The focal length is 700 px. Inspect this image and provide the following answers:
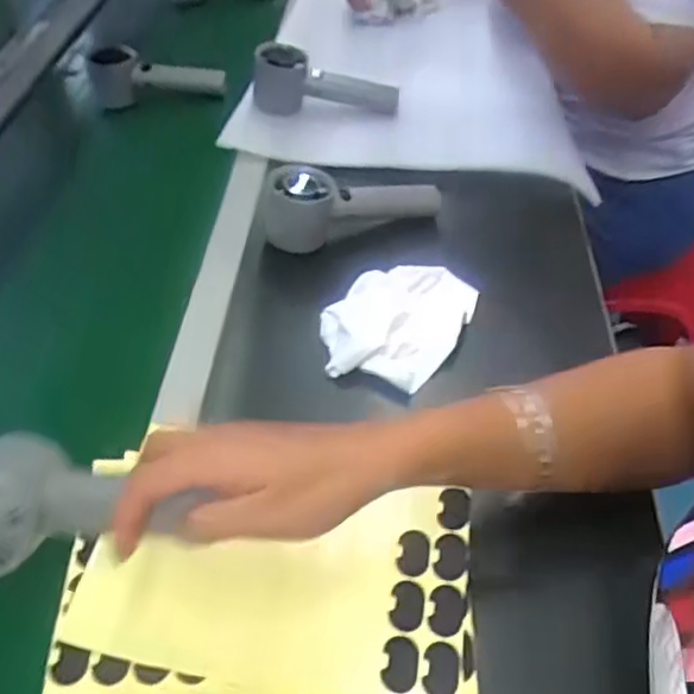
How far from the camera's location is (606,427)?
37.2cm

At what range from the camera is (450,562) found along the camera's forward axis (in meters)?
0.414

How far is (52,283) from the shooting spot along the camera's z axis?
974 mm

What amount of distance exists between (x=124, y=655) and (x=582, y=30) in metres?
0.580

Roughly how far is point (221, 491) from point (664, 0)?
1.770 ft

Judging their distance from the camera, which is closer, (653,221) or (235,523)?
(235,523)

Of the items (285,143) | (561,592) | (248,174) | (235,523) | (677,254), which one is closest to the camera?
(235,523)

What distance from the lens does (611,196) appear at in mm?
785

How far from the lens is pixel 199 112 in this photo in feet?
2.793

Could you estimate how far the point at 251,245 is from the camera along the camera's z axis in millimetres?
622

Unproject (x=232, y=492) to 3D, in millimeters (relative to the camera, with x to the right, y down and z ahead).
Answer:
(-53, 68, 327)

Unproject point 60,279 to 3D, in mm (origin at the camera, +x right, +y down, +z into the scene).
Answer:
(-401, -94, 979)

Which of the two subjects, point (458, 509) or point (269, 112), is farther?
point (269, 112)

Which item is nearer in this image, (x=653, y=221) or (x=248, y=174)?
(x=248, y=174)

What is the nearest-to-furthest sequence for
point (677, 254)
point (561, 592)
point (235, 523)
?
point (235, 523) < point (561, 592) < point (677, 254)

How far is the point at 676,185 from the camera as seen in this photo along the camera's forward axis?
848 mm

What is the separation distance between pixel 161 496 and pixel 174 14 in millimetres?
945

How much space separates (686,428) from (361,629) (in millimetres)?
206

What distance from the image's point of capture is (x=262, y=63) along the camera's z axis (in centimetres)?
73.9

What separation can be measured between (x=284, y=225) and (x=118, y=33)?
0.761m

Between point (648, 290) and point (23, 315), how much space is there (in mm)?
883

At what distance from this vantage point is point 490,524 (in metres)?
0.441

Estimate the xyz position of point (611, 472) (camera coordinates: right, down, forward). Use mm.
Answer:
(144, 68, 381)
